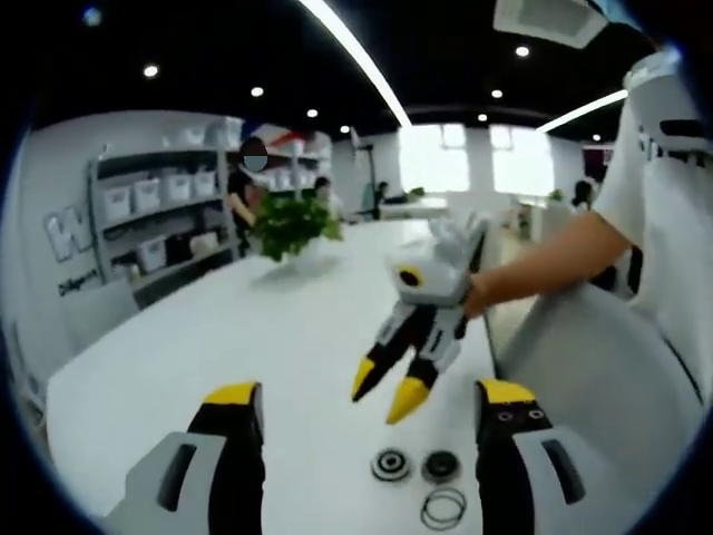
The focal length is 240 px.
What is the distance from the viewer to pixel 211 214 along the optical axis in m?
2.35

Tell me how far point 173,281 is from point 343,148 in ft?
14.64

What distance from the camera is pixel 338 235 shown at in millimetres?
901

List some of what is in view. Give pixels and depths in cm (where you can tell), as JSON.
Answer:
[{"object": "rings", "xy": [441, 507]}, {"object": "wheels", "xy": [391, 465], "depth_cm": 19.3}, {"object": "potted plant", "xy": [292, 225], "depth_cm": 77.9}]

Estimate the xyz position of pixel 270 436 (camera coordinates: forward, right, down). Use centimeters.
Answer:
(25.2, -12.8, 22.2)

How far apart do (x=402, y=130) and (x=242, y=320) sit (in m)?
5.24

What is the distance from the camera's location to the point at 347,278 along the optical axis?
79.4 cm

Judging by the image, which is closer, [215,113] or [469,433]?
[469,433]

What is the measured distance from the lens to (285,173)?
3256mm

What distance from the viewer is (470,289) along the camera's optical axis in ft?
0.88

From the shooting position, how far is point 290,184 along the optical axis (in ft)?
11.02

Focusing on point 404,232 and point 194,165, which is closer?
point 404,232

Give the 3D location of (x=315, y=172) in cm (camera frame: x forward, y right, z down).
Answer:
(402.5, -87.1, -188.1)

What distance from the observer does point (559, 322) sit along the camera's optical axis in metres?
0.24

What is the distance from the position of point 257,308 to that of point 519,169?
17.914 ft

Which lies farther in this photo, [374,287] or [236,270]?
[236,270]

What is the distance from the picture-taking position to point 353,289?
70.2cm

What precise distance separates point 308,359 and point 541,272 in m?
0.41
